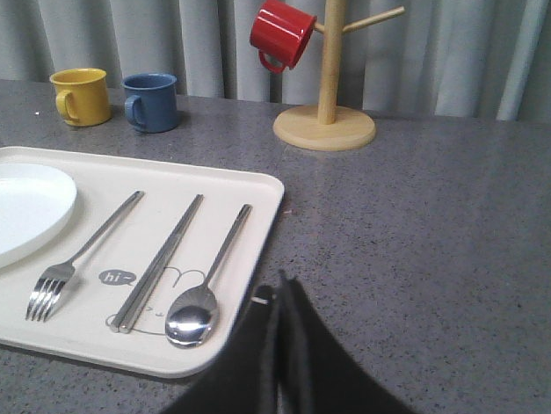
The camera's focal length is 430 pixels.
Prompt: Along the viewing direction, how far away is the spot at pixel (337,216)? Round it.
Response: approx. 18 inches

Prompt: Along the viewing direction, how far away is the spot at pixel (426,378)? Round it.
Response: approx. 11 inches

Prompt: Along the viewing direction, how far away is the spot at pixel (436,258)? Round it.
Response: approx. 15 inches

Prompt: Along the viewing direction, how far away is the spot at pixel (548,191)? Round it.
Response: approx. 19 inches

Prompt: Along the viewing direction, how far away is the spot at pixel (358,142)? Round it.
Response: approx. 23 inches

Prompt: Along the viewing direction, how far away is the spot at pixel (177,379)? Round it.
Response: approx. 11 inches

